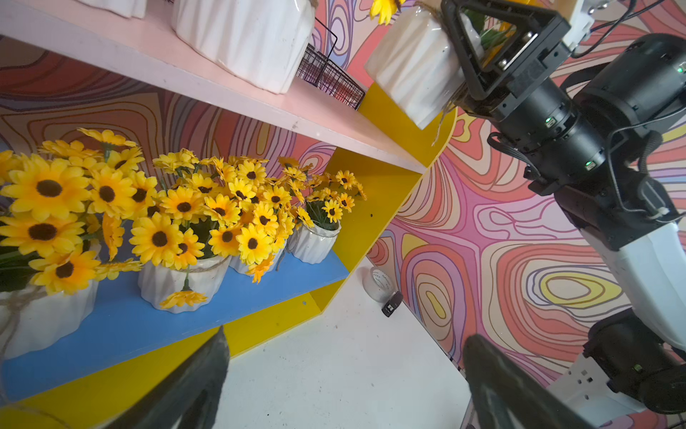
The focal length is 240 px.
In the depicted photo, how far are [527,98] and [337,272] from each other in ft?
1.318

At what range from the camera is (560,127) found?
22.1 centimetres

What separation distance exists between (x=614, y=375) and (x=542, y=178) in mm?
273

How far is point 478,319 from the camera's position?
73.6cm

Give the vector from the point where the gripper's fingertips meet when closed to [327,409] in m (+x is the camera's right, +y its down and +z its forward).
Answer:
(-0.032, 0.283, 0.334)

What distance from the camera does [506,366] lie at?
75 millimetres

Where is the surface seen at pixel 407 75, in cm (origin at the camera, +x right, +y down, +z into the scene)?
(5.7, -11.4, 21.7)

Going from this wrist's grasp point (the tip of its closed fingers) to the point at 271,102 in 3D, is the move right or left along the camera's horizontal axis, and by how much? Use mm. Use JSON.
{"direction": "left", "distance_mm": 52}

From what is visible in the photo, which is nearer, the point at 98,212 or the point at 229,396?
the point at 98,212

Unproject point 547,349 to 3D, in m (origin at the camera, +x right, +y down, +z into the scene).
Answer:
(0.541, 0.347, 0.639)

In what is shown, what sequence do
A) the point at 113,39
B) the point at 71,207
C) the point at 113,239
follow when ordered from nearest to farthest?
the point at 113,39
the point at 71,207
the point at 113,239

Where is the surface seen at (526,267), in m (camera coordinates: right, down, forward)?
(0.504, 0.147, 0.663)

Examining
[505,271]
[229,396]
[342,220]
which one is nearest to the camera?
[229,396]

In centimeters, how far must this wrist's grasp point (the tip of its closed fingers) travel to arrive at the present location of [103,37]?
15.7

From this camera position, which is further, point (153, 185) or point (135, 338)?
point (135, 338)

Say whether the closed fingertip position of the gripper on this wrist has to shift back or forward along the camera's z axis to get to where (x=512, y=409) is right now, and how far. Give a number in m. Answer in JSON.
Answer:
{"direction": "back", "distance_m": 0.026}

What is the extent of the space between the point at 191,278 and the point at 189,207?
80 mm

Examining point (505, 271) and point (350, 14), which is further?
point (505, 271)

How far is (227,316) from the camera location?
314 millimetres

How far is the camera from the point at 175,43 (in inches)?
5.76

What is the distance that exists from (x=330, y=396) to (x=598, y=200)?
48.5 cm

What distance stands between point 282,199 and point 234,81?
167 mm

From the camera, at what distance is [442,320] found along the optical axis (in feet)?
2.639

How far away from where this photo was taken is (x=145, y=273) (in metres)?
0.262

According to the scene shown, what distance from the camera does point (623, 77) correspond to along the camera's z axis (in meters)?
0.213

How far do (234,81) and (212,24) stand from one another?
0.033 metres

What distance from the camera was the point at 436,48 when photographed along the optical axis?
20.2cm
